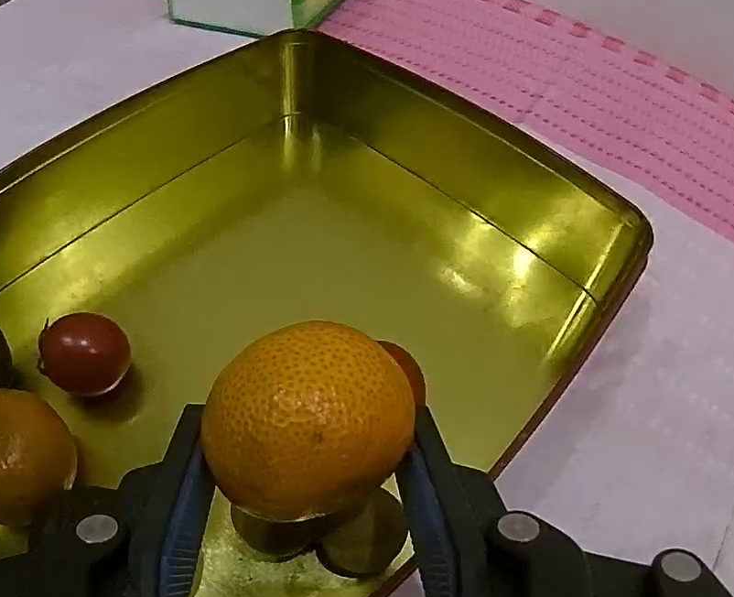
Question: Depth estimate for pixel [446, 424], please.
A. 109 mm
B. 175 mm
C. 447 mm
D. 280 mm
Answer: B

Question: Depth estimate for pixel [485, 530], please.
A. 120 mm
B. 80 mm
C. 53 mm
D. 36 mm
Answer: B

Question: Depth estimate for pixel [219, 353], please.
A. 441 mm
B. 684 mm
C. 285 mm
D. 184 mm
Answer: D

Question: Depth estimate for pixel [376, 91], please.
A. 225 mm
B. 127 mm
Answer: A

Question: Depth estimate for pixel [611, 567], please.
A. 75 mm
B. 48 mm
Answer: A

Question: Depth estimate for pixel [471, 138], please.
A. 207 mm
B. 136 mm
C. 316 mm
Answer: A

